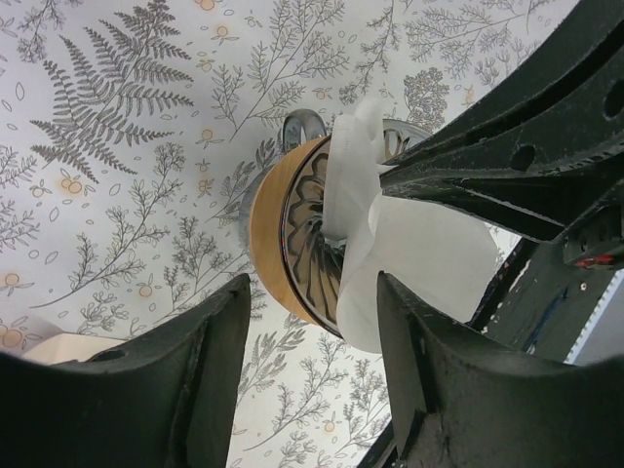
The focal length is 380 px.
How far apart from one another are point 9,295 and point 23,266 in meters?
0.023

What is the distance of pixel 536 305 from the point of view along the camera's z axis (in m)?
0.419

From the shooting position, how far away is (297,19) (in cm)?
33.7

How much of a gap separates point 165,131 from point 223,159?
0.050m

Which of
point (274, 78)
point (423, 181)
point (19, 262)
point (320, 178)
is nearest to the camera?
point (423, 181)

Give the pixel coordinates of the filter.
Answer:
(419,253)

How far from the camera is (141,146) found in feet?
0.979

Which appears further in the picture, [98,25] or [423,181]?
[98,25]

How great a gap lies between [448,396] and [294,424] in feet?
1.001

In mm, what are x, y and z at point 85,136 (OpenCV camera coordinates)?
(-176, -75, 286)

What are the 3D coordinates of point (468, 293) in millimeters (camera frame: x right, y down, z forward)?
(75, 29, 191)

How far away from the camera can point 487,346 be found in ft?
0.270

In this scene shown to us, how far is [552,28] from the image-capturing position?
42.7 centimetres

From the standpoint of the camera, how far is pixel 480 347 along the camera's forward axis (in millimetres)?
81

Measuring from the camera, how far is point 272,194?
21.5 centimetres

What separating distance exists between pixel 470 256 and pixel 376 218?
0.171 ft

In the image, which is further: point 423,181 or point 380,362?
point 380,362

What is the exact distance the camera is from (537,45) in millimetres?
421
